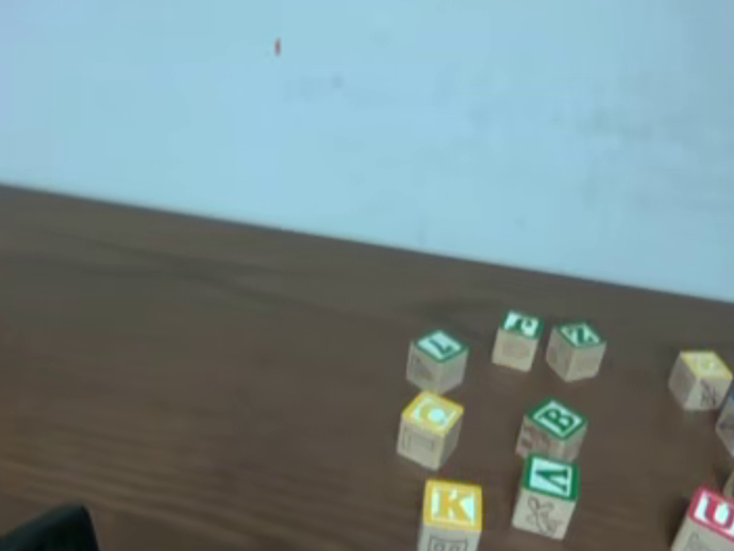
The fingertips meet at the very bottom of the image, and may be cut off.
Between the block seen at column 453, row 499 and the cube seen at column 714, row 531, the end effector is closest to the block.
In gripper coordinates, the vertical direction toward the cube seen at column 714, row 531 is down.
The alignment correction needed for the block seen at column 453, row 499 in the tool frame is 1.7 cm right and 17.5 cm down.
